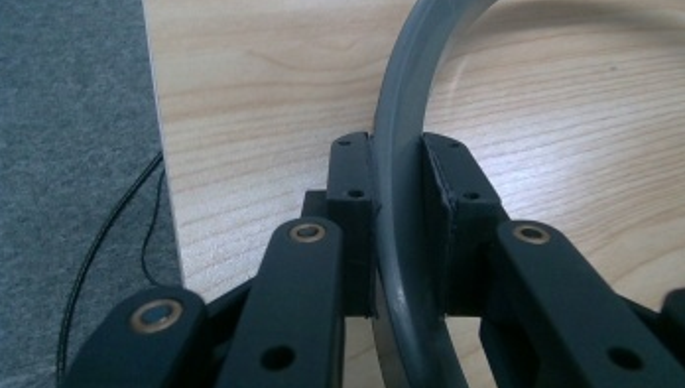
<question>If I'm looking through this camera, how far away is pixel (x=343, y=40)?</question>
<answer>That's 161mm.</answer>
<question>From where the camera stands, is pixel (x=487, y=367) or pixel (x=536, y=14) closer?</question>
<answer>Pixel (x=487, y=367) is closer.</answer>
<question>is the camera less than 430mm away from pixel (x=62, y=355)
Write 1 for yes and 0 for no.</question>
<answer>0</answer>
<question>please estimate depth for pixel (x=46, y=12)</question>
<answer>859mm or so.</answer>
